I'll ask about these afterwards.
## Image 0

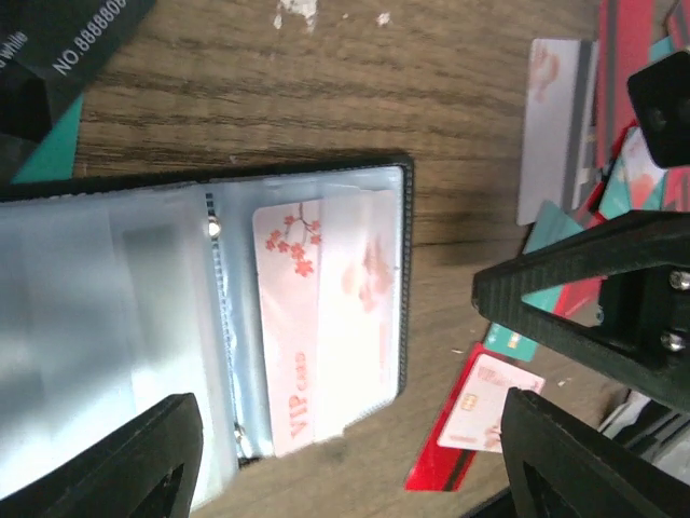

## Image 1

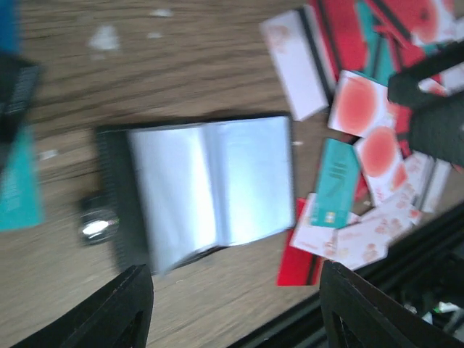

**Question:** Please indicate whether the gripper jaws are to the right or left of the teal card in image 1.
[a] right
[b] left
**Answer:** b

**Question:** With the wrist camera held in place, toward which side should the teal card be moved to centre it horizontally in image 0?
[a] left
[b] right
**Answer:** b

